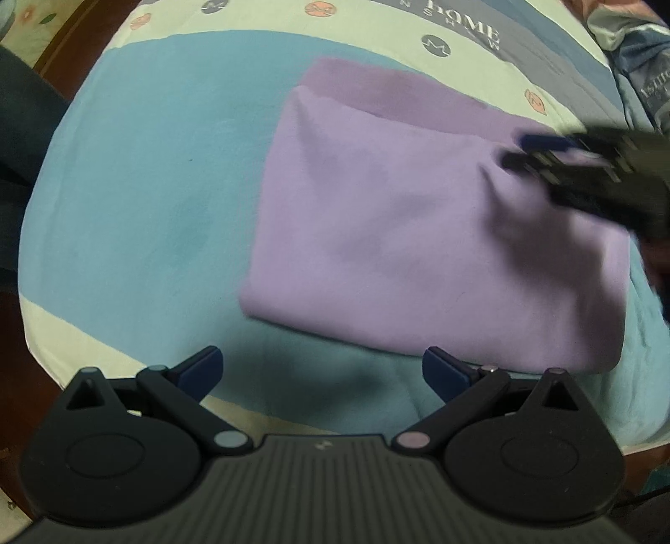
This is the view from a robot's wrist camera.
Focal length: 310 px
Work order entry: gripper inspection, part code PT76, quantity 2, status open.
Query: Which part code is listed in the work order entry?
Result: PT76
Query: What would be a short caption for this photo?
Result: Robot grippers near a folded lilac cloth
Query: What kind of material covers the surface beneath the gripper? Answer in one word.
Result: Fabric
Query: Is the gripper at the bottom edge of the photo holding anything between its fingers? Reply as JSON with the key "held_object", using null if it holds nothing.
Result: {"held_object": null}
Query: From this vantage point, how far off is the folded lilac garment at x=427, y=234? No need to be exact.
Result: Roughly 241 mm.
